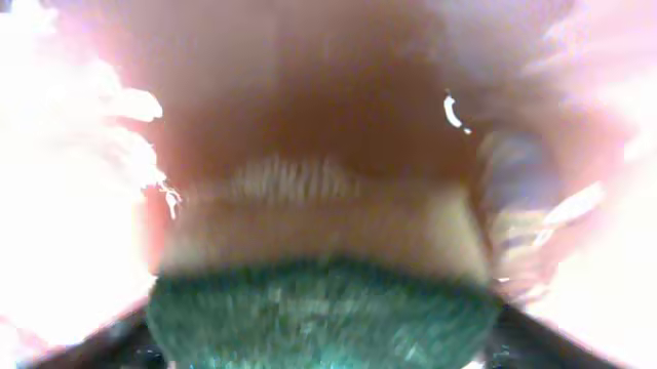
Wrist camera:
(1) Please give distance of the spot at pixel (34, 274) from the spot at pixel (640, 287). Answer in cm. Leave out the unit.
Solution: 15.6
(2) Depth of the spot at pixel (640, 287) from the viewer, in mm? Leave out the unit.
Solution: 86
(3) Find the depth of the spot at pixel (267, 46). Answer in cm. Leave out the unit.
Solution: 5.3
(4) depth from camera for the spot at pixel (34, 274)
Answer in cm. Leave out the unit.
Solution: 8.4
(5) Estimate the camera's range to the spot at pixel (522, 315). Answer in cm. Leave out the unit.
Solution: 7.5
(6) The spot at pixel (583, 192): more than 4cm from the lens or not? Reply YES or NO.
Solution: YES
